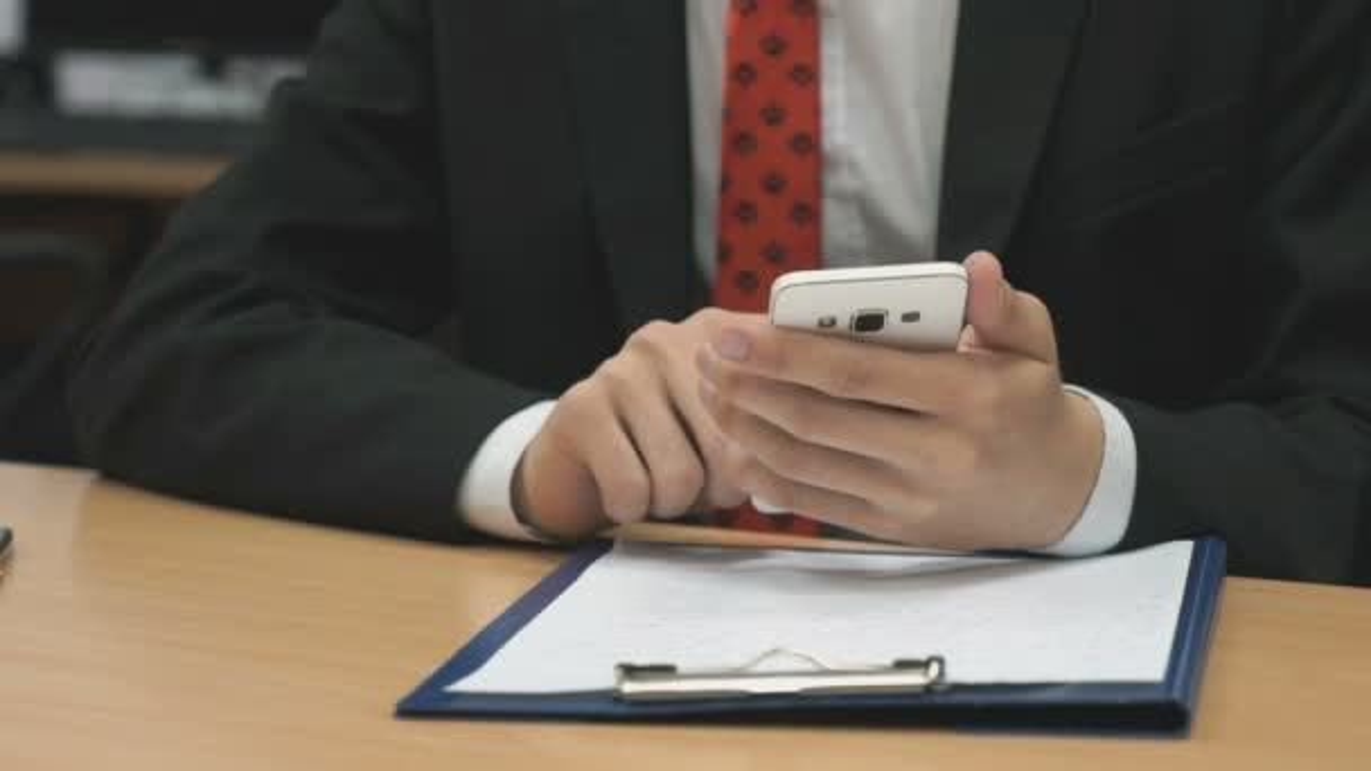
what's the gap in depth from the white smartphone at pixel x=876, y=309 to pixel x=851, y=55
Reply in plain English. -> It's 13.1 in farther away.
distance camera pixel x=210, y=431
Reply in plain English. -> Close to 40.9 in.
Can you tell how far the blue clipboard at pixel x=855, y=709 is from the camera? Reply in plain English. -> Approximately 30.3 in.
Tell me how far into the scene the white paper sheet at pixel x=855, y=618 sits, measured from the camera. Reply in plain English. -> That's 33.3 in.
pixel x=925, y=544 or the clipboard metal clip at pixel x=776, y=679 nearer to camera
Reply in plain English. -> I'd say the clipboard metal clip at pixel x=776, y=679.
